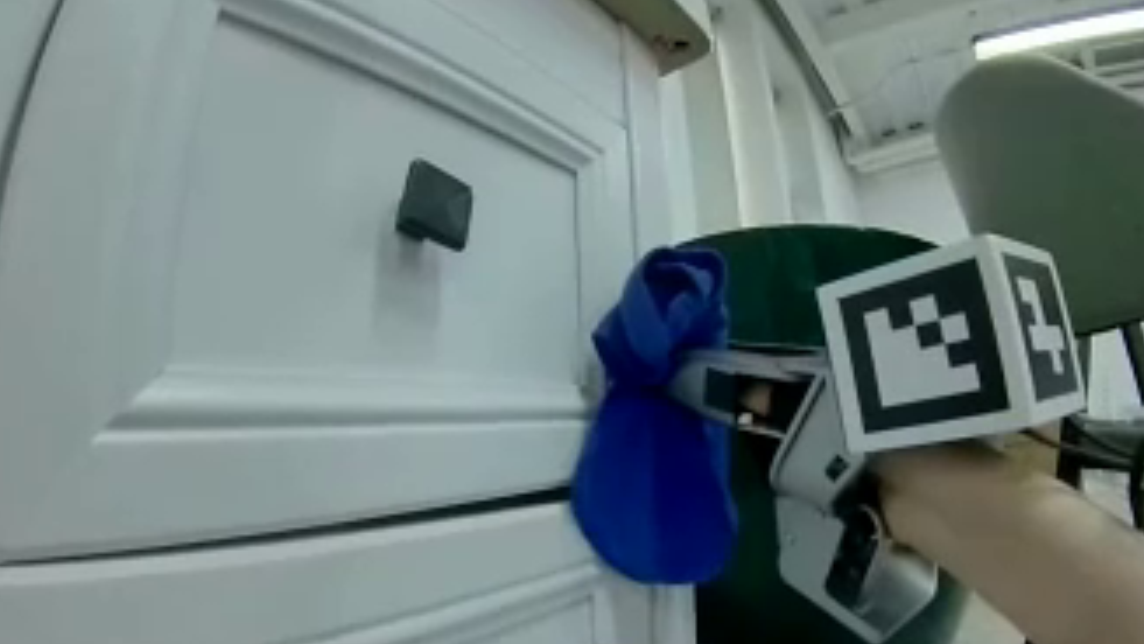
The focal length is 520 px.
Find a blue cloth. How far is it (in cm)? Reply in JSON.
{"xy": [655, 509], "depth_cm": 27.9}
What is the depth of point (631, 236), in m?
0.327
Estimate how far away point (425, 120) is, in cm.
20.9
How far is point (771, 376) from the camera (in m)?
0.229
